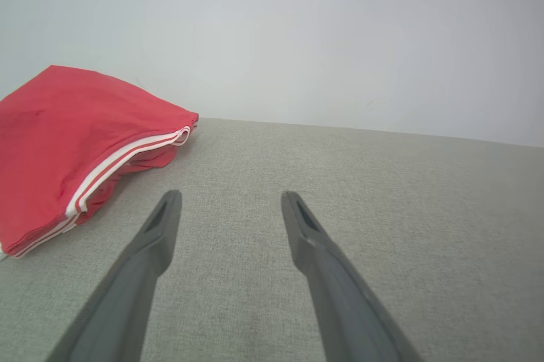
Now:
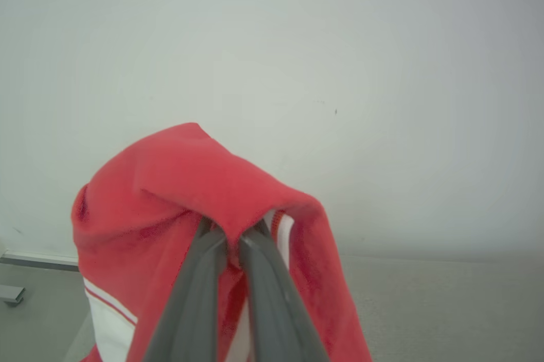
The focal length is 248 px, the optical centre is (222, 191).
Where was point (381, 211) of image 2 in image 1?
[394, 85]
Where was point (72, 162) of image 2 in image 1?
[97, 27]
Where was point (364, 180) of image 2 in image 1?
[376, 44]
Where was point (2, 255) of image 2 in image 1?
hidden
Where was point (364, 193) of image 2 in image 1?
[376, 61]
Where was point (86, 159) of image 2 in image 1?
[110, 23]
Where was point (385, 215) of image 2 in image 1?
[399, 90]
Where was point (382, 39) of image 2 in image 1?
out of view
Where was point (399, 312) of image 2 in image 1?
[399, 139]
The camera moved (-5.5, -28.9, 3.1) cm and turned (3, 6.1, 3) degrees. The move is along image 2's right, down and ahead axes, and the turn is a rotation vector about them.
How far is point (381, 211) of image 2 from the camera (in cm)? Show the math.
Same point in image 1: (394, 85)
Lens distortion: too large to triangulate
Depth ≈ 59.4 cm
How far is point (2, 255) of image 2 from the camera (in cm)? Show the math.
Same point in image 1: hidden, so can't triangulate
Depth ≈ 69.2 cm
